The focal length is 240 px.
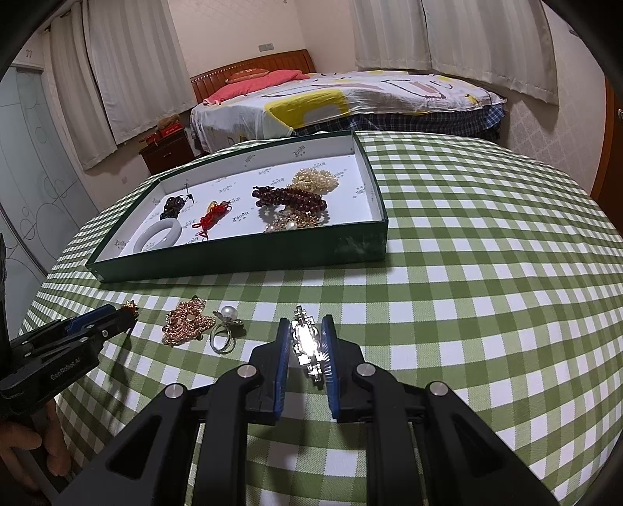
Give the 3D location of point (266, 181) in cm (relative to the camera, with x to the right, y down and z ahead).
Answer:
(-4.7, -10.3, 27.6)

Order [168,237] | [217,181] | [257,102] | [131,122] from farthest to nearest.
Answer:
[131,122]
[257,102]
[217,181]
[168,237]

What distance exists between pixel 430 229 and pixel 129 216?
0.369 meters

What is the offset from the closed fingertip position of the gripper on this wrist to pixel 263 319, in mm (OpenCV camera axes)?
(-26, -4, 16)

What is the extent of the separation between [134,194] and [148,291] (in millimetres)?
403

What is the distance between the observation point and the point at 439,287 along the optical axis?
13.3 centimetres

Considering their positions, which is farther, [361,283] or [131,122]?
[131,122]

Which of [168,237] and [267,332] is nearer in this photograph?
[267,332]

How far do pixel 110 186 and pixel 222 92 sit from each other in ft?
4.806

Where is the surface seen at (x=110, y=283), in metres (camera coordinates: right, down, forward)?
(-0.228, 0.020, 0.212)

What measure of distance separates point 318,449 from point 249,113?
663 millimetres

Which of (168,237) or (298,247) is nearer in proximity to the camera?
(298,247)

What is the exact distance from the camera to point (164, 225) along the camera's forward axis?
0.255 m

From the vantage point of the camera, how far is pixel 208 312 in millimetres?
157

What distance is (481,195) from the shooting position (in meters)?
0.188

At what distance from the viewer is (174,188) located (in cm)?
34.0

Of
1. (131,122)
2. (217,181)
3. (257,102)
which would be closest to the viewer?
(217,181)

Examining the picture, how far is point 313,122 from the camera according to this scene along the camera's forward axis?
0.497 meters

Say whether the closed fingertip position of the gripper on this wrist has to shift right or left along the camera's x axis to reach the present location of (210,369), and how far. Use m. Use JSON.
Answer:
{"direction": "left", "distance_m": 0.058}

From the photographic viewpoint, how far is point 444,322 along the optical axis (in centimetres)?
11.7

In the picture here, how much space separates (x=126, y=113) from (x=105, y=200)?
94.5 cm

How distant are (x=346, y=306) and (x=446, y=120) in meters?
0.941

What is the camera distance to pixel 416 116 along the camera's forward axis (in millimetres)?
601

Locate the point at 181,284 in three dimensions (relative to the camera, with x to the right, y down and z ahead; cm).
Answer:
(-10.4, 1.5, 18.3)

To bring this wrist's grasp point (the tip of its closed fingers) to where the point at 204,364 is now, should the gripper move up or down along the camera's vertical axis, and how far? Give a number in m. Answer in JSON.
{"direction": "down", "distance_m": 0.024}

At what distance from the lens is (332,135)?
0.902 feet

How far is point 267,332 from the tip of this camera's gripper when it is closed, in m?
0.025
